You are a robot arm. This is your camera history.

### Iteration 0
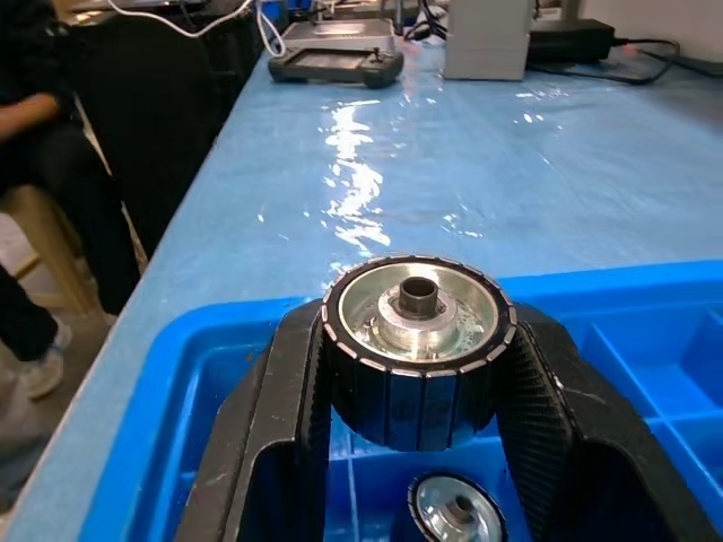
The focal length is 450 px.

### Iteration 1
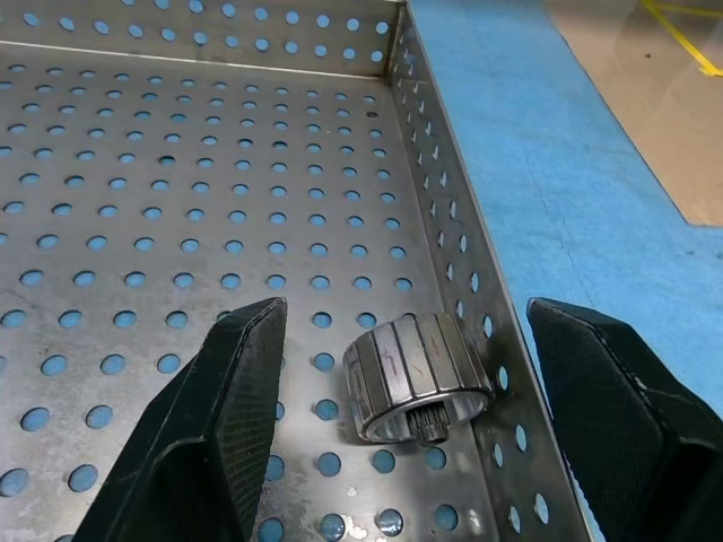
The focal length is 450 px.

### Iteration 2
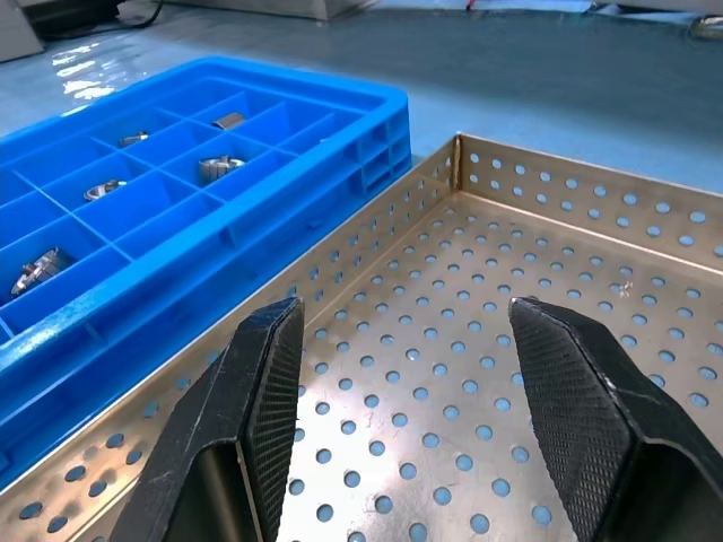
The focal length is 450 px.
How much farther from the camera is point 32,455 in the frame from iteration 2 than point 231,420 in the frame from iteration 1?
11.0 centimetres
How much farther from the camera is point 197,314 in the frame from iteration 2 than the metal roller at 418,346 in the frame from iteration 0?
13.6 centimetres
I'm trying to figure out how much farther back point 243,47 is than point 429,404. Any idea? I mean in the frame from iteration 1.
about 11.1 centimetres
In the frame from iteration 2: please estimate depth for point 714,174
about 27.0 centimetres
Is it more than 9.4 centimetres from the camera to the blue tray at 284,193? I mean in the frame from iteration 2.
yes
